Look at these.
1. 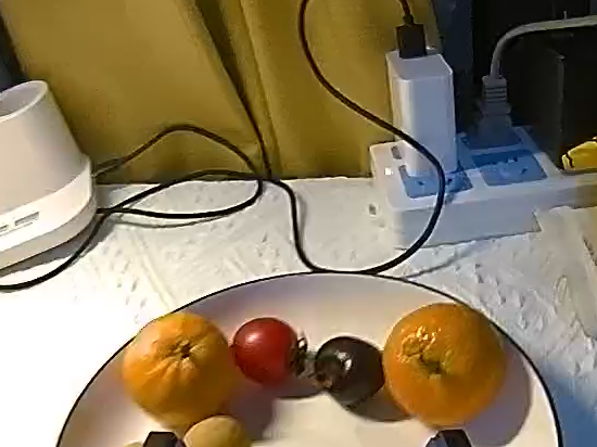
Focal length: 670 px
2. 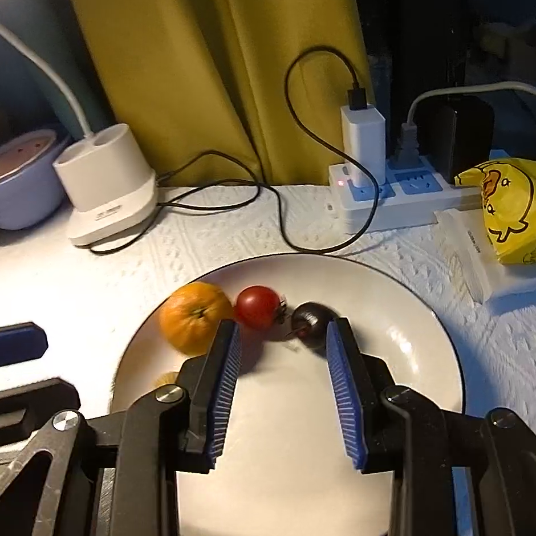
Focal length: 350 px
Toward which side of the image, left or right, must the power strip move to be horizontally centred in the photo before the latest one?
left

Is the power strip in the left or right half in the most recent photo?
right

